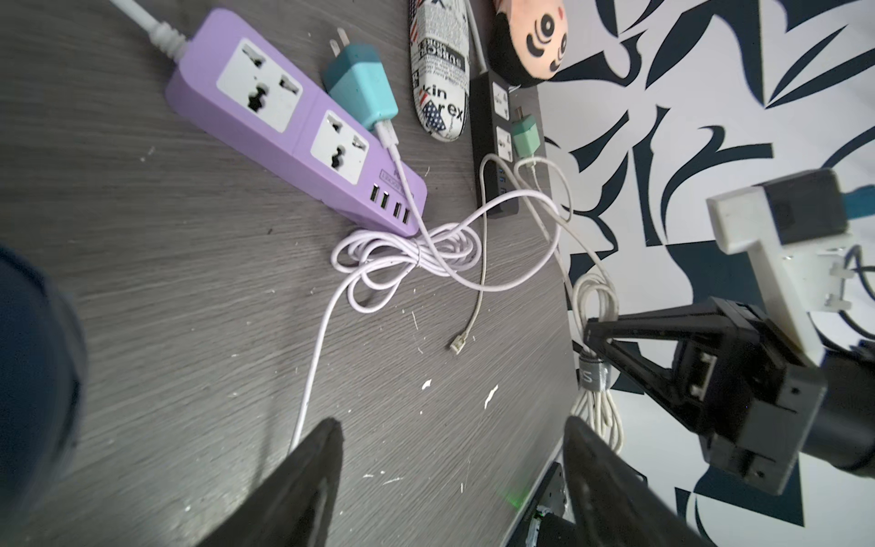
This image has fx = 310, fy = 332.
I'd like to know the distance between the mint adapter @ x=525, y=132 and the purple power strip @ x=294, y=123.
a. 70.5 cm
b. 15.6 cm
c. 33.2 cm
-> c. 33.2 cm
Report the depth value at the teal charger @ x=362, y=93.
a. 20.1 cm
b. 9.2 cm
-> a. 20.1 cm
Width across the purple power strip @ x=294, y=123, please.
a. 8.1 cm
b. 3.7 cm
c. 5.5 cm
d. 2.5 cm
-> c. 5.5 cm
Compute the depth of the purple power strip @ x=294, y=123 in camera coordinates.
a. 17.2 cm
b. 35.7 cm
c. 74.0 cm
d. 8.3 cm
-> a. 17.2 cm
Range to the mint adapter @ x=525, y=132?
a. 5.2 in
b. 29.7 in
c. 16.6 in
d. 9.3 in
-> c. 16.6 in
